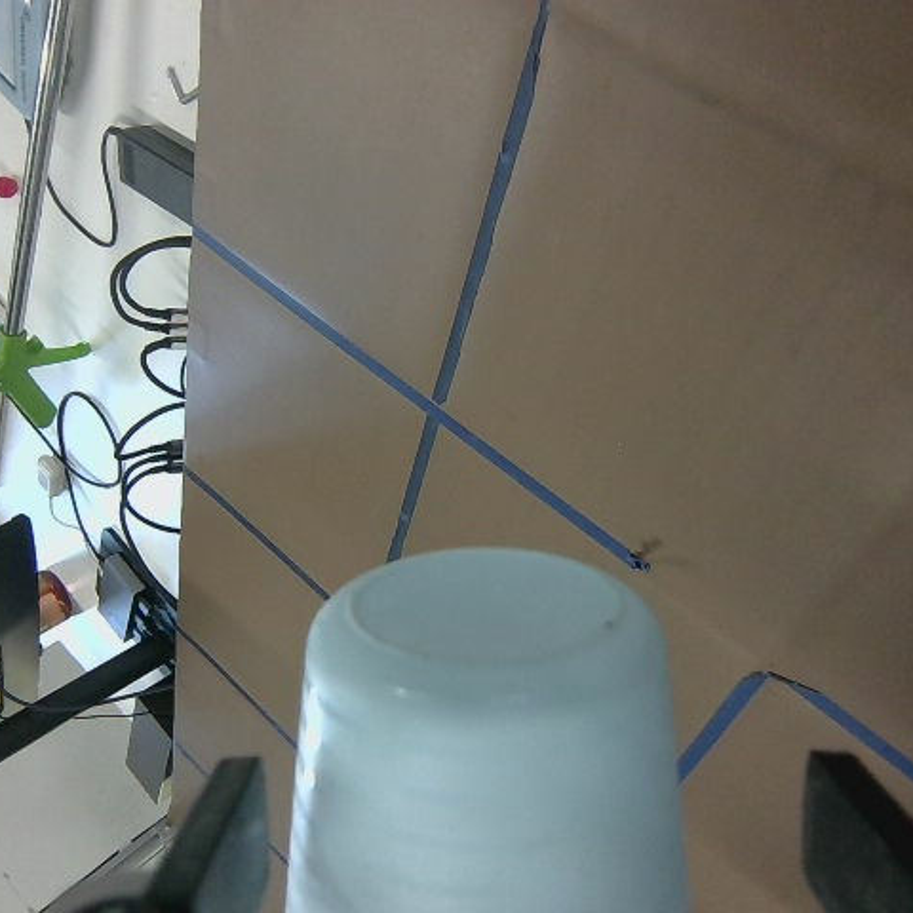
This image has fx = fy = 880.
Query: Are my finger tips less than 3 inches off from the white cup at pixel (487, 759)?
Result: Yep.
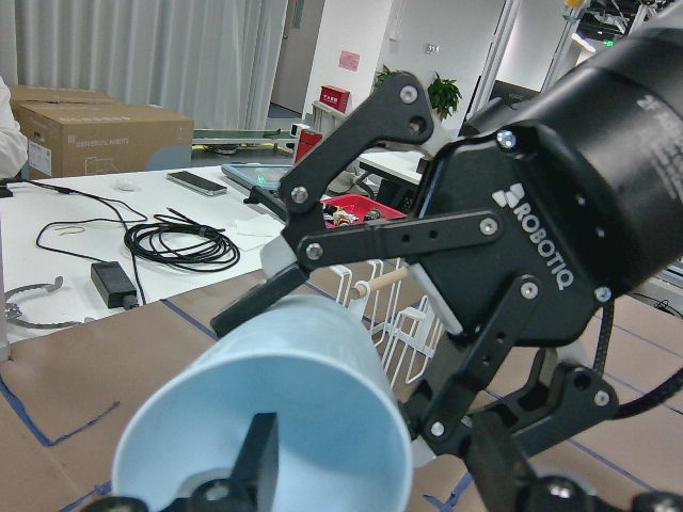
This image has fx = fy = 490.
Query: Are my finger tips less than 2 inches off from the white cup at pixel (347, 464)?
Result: Yep.
